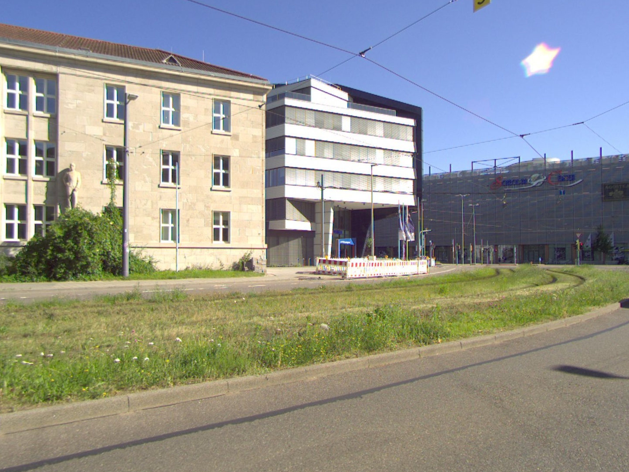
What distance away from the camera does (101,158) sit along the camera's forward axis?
24402 mm

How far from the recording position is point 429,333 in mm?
7118

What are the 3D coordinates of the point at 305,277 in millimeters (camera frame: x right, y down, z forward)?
(-541, 2266, 24644)

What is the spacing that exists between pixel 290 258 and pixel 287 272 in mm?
28567

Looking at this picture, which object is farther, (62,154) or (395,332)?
(62,154)

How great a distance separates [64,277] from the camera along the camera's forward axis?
1888cm

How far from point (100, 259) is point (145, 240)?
199 inches

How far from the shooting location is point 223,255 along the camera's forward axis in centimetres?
2731

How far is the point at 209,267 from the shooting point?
26825 millimetres

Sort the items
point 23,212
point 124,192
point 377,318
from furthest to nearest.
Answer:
1. point 23,212
2. point 124,192
3. point 377,318

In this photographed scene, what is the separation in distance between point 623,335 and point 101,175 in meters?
24.7

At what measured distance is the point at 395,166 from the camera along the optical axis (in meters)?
61.5

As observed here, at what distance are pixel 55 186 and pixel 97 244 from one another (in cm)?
641

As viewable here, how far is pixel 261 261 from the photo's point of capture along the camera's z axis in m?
27.7

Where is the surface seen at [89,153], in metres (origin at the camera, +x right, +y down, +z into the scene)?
(-13.10, -4.64, 24.04)

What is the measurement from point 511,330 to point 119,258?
18.8 metres

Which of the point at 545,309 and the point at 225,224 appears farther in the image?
the point at 225,224

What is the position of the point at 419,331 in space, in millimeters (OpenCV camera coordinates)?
(1706, 1501, 7152)

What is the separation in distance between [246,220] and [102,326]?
68.8 ft

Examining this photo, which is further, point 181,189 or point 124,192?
point 181,189

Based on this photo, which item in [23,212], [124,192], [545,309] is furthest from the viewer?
[23,212]

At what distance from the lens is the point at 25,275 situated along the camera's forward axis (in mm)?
18154

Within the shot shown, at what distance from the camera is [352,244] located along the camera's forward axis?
62702mm
